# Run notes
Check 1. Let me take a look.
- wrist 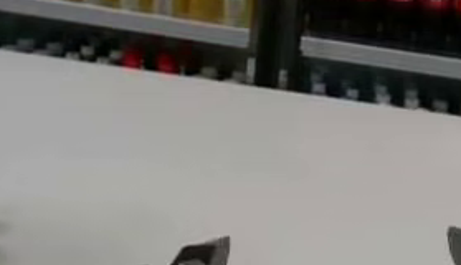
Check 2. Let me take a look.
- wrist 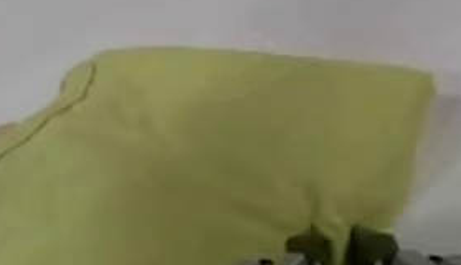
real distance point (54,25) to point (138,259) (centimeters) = 35.6
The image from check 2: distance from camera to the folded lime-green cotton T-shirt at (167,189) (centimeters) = 29.2
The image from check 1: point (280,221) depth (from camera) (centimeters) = 40.7
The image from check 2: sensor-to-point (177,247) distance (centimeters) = 26.5
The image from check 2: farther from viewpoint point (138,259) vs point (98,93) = point (98,93)
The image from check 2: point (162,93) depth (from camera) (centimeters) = 35.7
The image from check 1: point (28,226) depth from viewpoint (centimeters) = 39.0
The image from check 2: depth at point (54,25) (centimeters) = 56.0
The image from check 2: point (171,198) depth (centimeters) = 28.8
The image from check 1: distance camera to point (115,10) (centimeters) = 115.3
